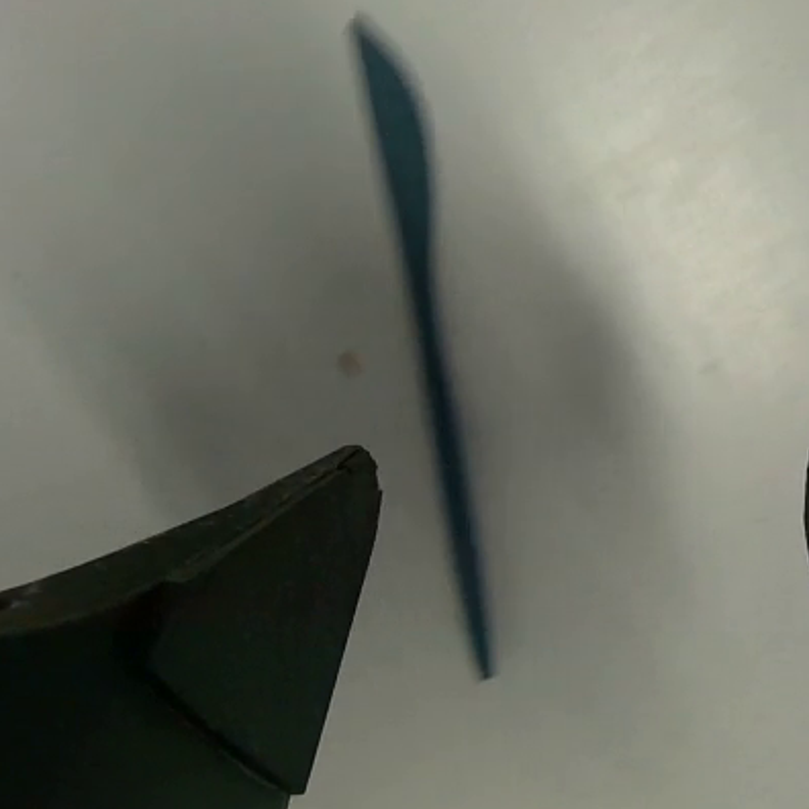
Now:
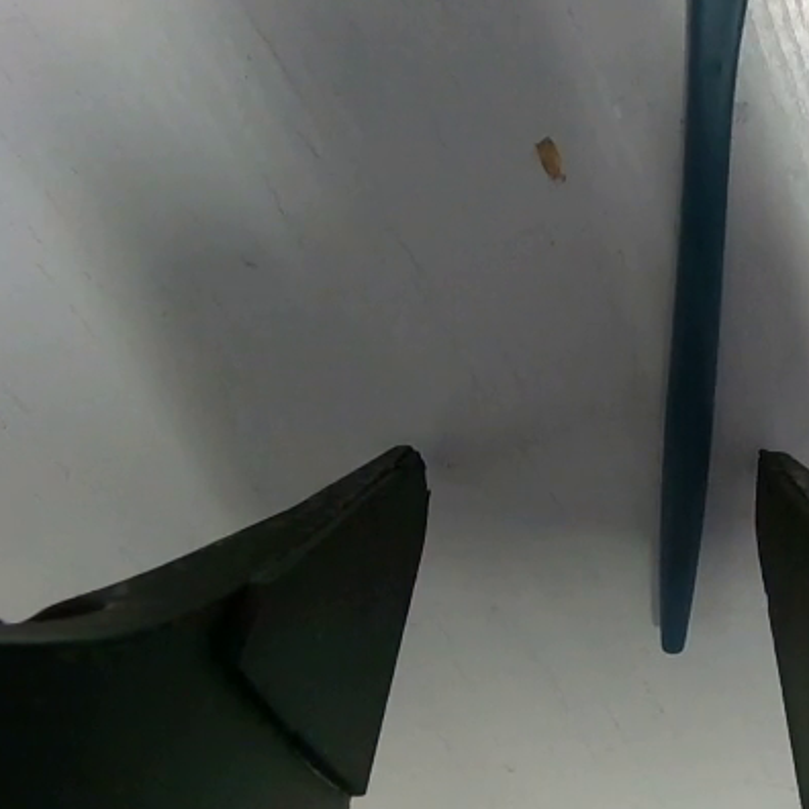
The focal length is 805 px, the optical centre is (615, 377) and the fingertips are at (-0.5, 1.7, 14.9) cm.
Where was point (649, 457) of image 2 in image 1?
[436, 546]
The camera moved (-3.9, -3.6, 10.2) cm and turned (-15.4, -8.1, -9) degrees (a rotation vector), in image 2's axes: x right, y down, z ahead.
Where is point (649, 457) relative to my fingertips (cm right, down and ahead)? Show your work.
Same point in image 1: (436, 546)
Lens distortion: small
Corrected for the turn = (436, 546) rotated by (15.4, 8.1, 9) degrees = (548, 306)
Parallax in y = 306 - 457 = -151 px
Pixels from centre = 306 - 377 = -71 px
Depth = (focal length * move down - pixels from centre * move ahead) / parallax = (805 * (-3.6) - (-71) * 10.2) / (-151) = (-2898 - (-724.2)) / (-151) = -2173.8 / (-151) = 14.4 cm
Right of the camera = (x - centre x) * depth / focal length = (649 - 615) * 14.4 / 805 = 0.6 cm
Down from the camera = (y - centre y) * depth / focal length = (457 - 377) * 14.4 / 805 = 1.4 cm
From the fingertips = (right, down, depth) - fingertips = (0.6, 1.4, 14.4) - (-0.5, 1.7, 14.9) = (1.1, -0.3, -0.5) cm
Between the fingers? yes
